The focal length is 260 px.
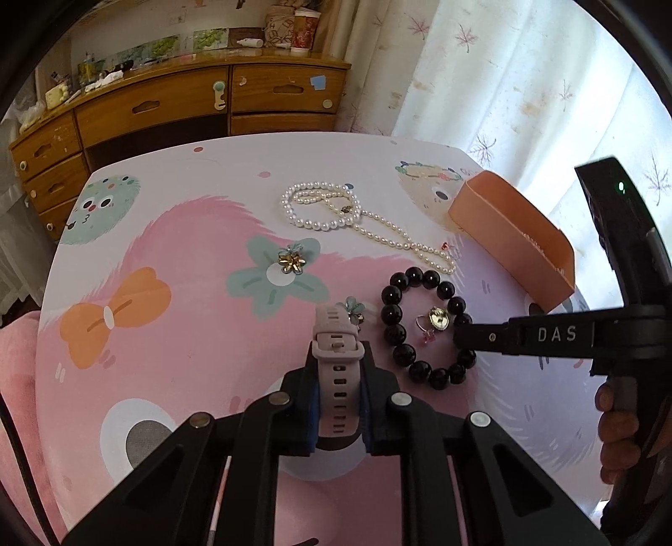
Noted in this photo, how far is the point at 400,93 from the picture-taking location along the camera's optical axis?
44.3 cm

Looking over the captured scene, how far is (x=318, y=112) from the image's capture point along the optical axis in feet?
2.205

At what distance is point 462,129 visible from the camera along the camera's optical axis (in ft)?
1.419

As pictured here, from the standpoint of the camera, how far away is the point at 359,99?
1.959 feet

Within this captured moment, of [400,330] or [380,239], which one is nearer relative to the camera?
[400,330]

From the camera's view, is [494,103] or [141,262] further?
[494,103]

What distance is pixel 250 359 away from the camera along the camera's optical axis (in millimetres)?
146

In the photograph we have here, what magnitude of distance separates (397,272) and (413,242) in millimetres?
46

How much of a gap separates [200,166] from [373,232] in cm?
20.5

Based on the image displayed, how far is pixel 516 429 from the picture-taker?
0.479 feet

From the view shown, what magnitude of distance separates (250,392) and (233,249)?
109 millimetres

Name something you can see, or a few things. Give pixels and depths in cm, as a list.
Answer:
- pale pink watch [337,336]: 10.6 cm

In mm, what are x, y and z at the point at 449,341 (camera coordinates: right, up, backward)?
(88, -43, -181)

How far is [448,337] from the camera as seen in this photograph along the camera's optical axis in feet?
0.601

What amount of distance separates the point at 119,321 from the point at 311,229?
172mm

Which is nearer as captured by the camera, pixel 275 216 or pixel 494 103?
pixel 275 216

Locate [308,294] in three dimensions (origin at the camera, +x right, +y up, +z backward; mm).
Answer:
(-18, -7, -180)

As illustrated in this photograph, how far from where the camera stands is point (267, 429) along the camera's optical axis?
0.210 ft
